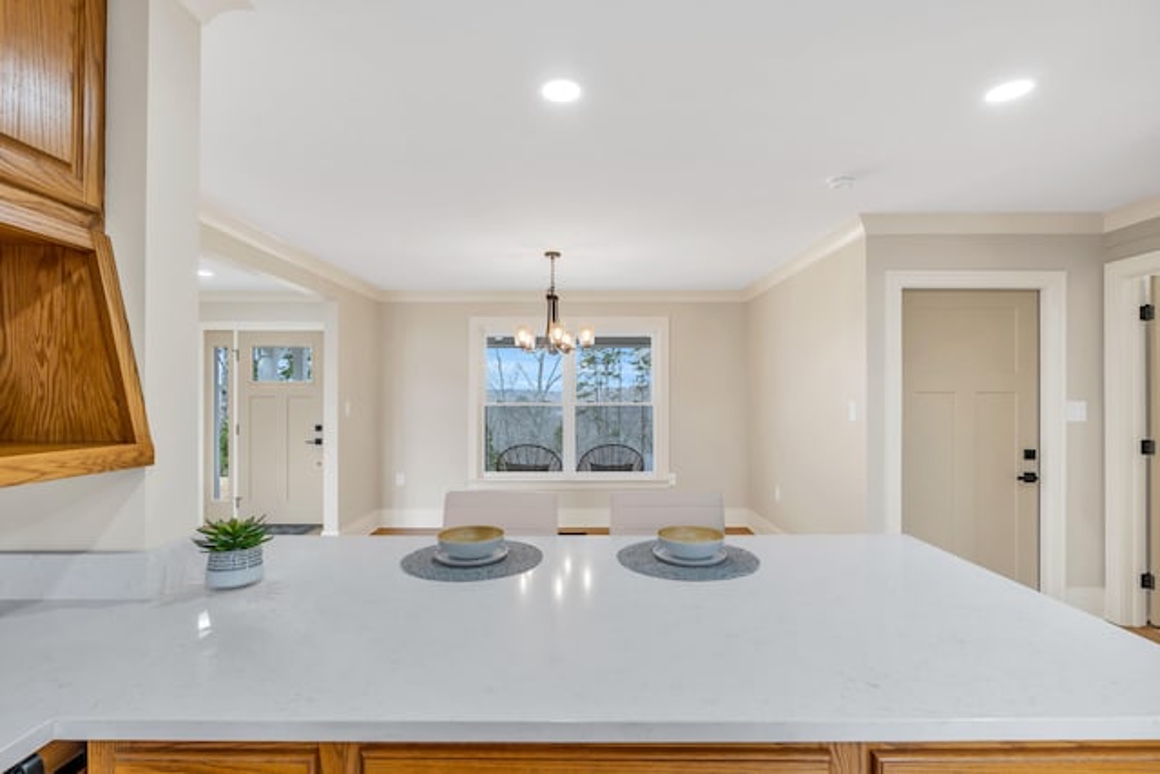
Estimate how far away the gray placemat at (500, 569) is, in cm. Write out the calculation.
Edge pixels: (400, 566), (542, 558)
Actual size: about 37.0 cm
Size in pixels = sqrt((542 - 400)^2 + (566 - 558)^2) = 142 px
Focal length: about 540 px
Depth = focal length * actual size / size in pixels = 540 * 37.0 / 142 = 140.7 cm
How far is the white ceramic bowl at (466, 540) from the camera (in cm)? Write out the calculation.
Edge pixels: (436, 542), (505, 542)
Actual size: about 18.2 cm
Size in pixels = 505 - 436 = 69 px
Depth = focal length * actual size / size in pixels = 540 * 18.2 / 69 = 142.4 cm
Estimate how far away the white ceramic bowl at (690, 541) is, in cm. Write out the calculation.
Edge pixels: (656, 543), (724, 543)
Actual size: about 18.2 cm
Size in pixels = 724 - 656 = 68 px
Depth = focal length * actual size / size in pixels = 540 * 18.2 / 68 = 144.5 cm
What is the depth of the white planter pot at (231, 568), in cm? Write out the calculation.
Edge pixels: (205, 572), (264, 565)
Actual size: about 13.6 cm
Size in pixels = sqrt((264 - 205)^2 + (572 - 565)^2) = 59 px
Depth = focal length * actual size / size in pixels = 540 * 13.6 / 59 = 124.5 cm
